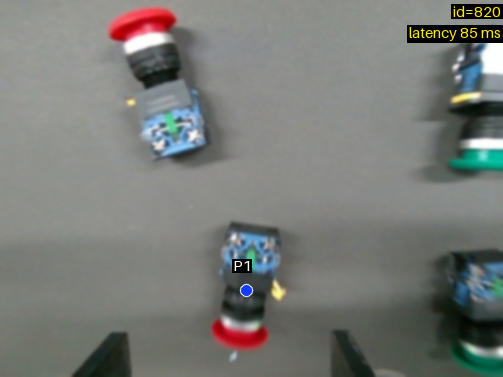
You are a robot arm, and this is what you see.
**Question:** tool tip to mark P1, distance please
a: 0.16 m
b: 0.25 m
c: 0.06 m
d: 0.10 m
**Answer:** c

